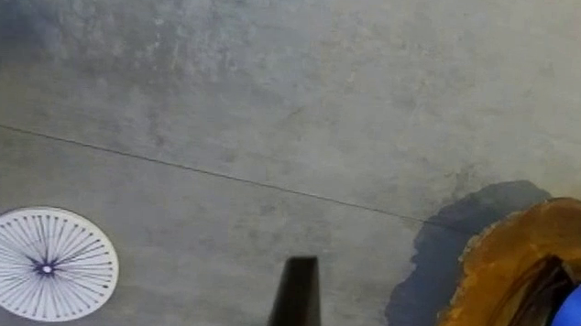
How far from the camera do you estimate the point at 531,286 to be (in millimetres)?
554

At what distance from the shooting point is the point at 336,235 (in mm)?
556

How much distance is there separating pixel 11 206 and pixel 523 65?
0.40 m

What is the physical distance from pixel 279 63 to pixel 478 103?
0.16m

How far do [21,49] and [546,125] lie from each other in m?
0.39

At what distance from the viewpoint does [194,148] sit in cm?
51.9

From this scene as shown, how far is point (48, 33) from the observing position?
48.2 cm

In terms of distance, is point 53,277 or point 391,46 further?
point 53,277

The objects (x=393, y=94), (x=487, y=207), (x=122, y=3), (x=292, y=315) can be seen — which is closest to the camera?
(x=292, y=315)

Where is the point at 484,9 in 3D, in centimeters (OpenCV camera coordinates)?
(14.1, -11.1, 48.1)

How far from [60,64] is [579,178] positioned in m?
0.41

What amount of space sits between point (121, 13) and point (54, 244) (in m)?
0.19

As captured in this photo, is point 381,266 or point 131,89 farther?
point 381,266

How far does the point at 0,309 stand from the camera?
0.57 meters

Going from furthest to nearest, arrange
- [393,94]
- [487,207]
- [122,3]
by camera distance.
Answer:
[487,207] > [393,94] > [122,3]

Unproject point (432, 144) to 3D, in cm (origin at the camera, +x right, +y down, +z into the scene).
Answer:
(11.2, -1.5, 52.4)

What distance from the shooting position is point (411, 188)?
539 millimetres

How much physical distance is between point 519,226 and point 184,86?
0.28 m

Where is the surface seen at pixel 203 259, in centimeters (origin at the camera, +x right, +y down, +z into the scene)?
(-7.0, 8.0, 56.0)

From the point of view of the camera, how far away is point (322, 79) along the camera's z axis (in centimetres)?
49.9

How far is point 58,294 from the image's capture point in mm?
560

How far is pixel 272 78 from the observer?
49.8 centimetres
